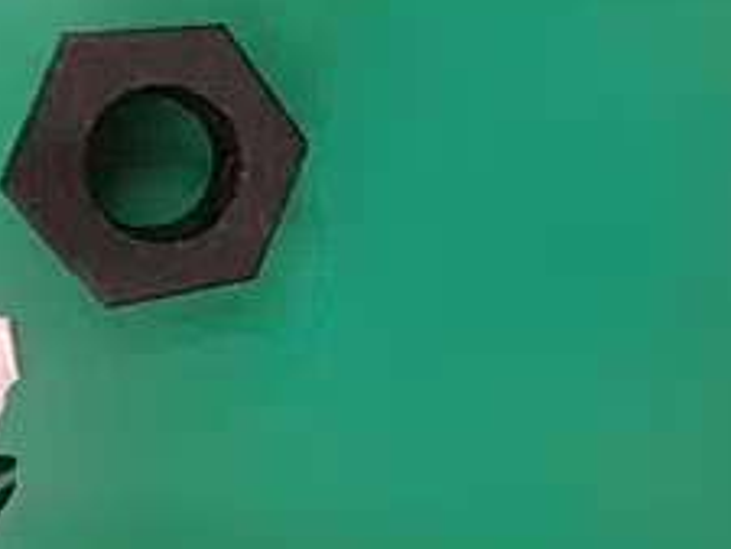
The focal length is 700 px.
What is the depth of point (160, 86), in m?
0.231
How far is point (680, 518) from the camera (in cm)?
39.0
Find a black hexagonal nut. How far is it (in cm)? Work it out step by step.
Location: (138, 264)
Opposite edges: (99, 297), (214, 28)
Span in the image = sqrt((214 - 99)^2 + (297 - 28)^2) = 293 px
True span: about 9.4 cm
Distance from the camera = focal length * true span / span in the image = 700 * 9.4 / 293 = 22.5 cm
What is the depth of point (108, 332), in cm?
27.3
